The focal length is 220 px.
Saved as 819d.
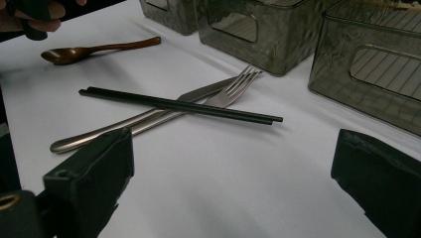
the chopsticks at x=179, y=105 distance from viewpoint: 22.1 centimeters
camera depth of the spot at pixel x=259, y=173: 16.8 centimeters
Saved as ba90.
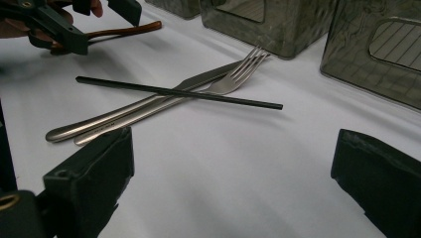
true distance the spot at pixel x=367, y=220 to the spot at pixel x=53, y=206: 14.9 centimeters
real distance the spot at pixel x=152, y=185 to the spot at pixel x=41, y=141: 12.9 centimeters
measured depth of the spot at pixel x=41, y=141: 20.4 centimeters
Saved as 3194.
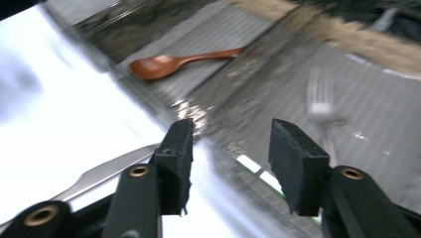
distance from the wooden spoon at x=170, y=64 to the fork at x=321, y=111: 19.5 centimeters
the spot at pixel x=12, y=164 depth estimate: 25.1 centimeters
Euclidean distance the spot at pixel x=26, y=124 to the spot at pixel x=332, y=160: 37.0 centimeters
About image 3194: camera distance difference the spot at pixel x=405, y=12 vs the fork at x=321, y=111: 3.6 centimeters
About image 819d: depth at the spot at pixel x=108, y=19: 44.8 centimeters
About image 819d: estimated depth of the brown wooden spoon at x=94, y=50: 33.8 centimeters
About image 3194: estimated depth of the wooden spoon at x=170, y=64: 28.8 centimeters
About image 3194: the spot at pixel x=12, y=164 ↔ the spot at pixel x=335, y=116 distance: 37.6 centimeters
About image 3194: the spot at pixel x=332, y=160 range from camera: 21.2 centimeters
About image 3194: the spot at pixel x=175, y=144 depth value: 7.7 centimeters
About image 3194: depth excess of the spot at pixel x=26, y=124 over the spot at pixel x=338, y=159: 6.8 centimeters
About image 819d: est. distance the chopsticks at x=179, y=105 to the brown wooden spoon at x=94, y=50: 21.3 centimeters
